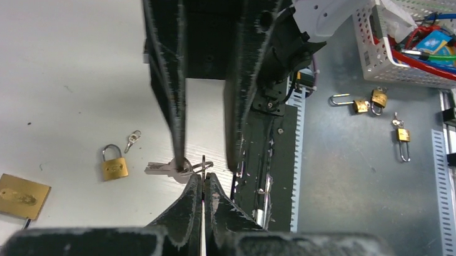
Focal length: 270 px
- width (the small padlock at pixel 114,166): 4 cm
- depth at the white basket: 65 cm
